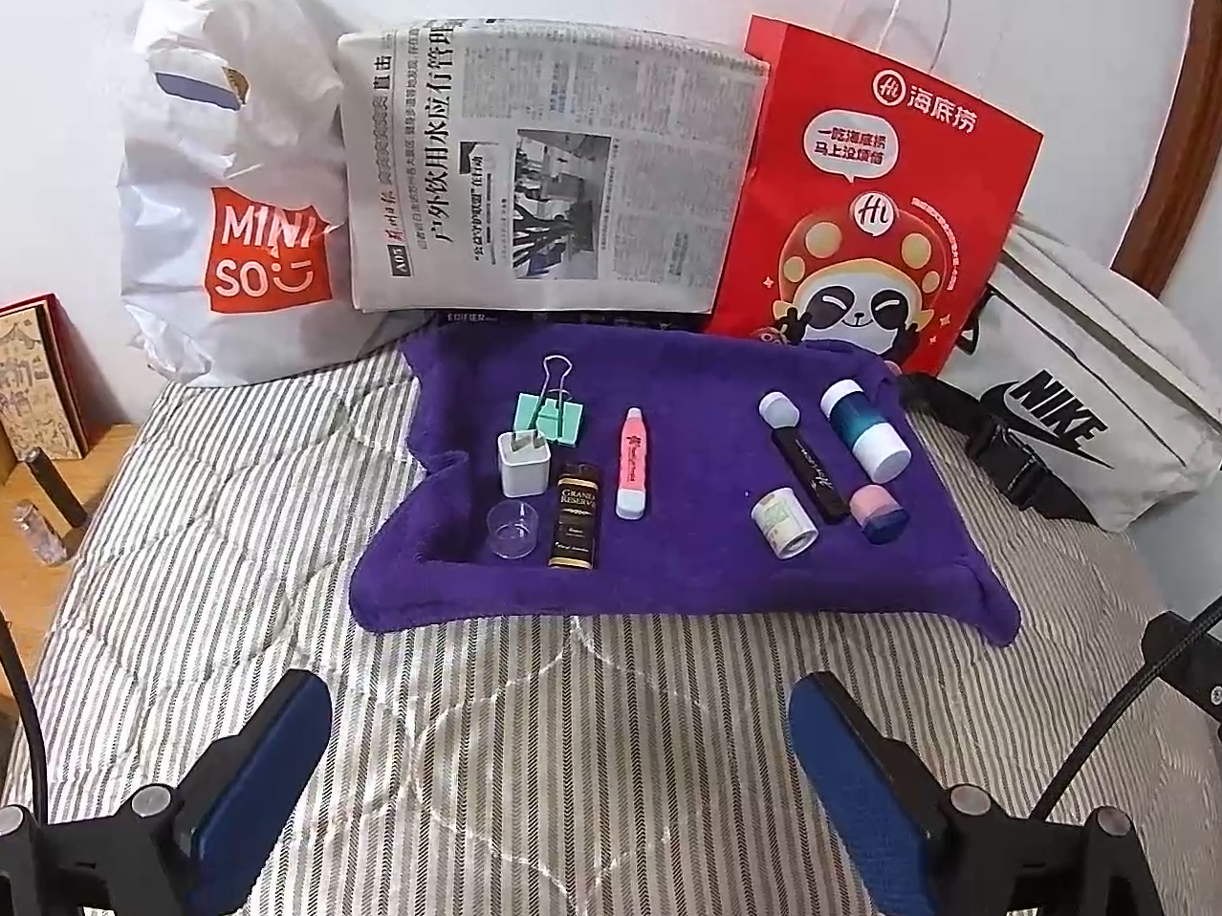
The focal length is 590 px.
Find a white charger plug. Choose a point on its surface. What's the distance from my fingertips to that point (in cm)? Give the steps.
Where the fingertips would meet: at (558, 666), depth ≈ 13.1 cm
White charger plug: at (523, 464), depth ≈ 32.4 cm
Forward = object depth − fingertip depth = 32.4 − 13.1 = 19.3 cm
Right of the fingertips ≈ -2.0 cm
Down from the fingertips ≈ -6.2 cm
Distance = √(forward² + right² + down²) = √(19.3² + (-2.0)² + (-6.2)²) = 20.4 cm
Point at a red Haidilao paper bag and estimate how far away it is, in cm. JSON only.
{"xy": [877, 203], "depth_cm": 33.5}
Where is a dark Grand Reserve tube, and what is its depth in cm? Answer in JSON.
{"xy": [576, 516], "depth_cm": 32.4}
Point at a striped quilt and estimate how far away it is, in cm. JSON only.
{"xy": [533, 815], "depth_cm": 23.6}
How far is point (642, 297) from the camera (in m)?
0.399
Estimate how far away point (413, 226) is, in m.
0.309
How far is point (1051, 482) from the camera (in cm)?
36.6
